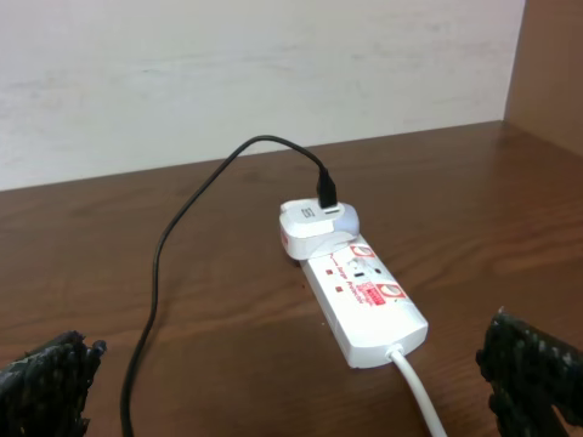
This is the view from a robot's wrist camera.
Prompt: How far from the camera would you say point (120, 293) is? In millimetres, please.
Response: That's 357 millimetres.

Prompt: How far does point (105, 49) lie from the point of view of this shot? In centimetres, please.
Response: Maybe 49.2 centimetres.

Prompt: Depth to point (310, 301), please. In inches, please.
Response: 13.4 inches or so.

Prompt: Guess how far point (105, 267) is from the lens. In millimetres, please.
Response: Roughly 390 millimetres from the viewpoint.

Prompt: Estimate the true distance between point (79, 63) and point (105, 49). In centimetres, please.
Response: Straight line: 3.8 centimetres.

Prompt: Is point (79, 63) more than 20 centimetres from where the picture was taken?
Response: Yes.

